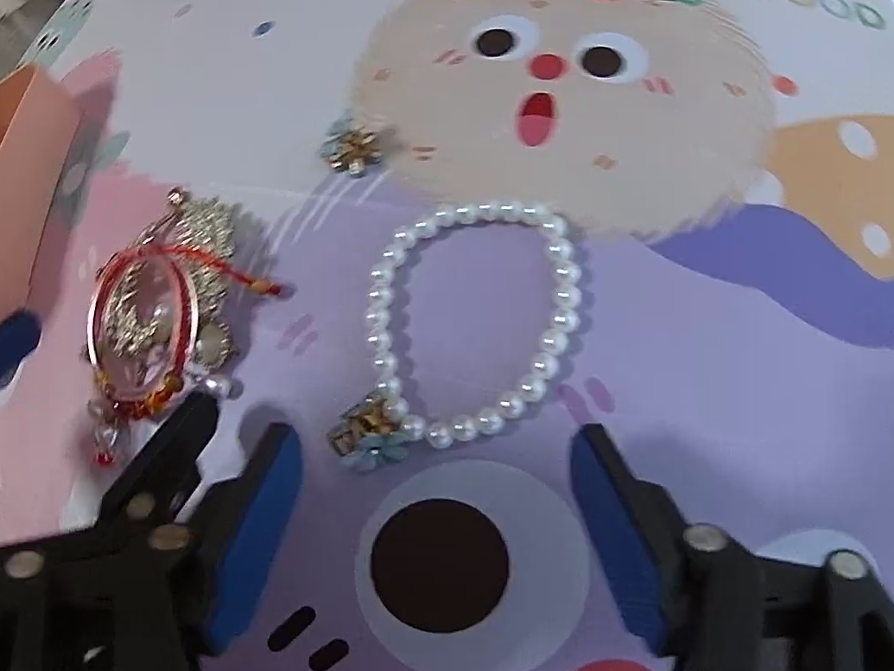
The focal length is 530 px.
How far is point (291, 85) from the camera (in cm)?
22.1
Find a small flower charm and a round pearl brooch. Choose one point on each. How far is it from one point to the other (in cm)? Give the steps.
Small flower charm: pixel (349, 149), depth ≈ 19.2 cm
Round pearl brooch: pixel (378, 430), depth ≈ 15.3 cm
Gap across the image ≈ 9.6 cm
Depth gap = 19.2 − 15.3 = 3.9 cm
Straight-line distance = √(gap across the image² + depth gap²) = √(9.6² + 3.9²) = 10.4 cm
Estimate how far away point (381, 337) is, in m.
0.162
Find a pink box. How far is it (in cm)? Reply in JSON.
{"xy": [9, 144], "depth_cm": 20.8}
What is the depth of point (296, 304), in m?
0.178
